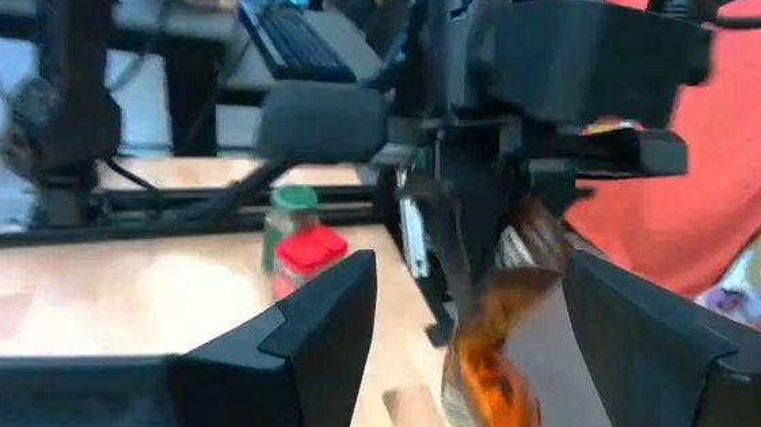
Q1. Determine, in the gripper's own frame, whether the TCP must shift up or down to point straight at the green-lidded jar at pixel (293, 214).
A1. Move the gripper down.

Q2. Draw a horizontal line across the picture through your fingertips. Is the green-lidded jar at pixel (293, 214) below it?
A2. No.

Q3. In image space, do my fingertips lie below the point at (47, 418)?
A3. No.

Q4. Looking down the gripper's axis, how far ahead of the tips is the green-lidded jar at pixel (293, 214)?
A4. About 31.1 cm, forward only.

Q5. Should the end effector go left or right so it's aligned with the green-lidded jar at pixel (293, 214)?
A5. Left, no doubt.

